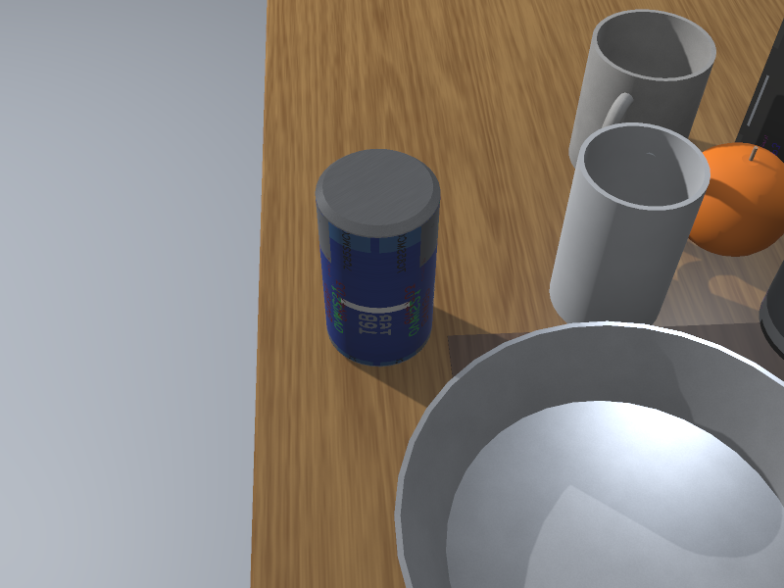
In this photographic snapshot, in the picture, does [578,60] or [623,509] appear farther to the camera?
[578,60]

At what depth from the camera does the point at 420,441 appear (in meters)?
0.452

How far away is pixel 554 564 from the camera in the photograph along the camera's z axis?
45.0cm

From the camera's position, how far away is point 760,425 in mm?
481

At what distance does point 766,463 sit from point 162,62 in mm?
2031

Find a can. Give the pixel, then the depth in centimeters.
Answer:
(378,254), 45.1 centimeters

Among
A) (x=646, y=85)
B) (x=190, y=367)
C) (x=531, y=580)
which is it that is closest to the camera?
(x=531, y=580)

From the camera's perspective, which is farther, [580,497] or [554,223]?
[554,223]

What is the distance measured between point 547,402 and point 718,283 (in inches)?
6.26

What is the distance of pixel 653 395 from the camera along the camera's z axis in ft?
1.664

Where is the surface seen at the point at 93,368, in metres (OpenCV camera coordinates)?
(-0.552, 0.139, 1.623)

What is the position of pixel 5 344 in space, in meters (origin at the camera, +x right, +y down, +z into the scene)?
(-0.730, 0.095, 1.658)

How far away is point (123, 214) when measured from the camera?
6.166ft

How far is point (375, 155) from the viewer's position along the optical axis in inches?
18.68

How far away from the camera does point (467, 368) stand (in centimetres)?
47.7

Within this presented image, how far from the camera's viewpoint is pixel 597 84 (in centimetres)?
58.6

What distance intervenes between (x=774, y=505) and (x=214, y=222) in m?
1.533

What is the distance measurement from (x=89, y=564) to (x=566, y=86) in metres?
1.091
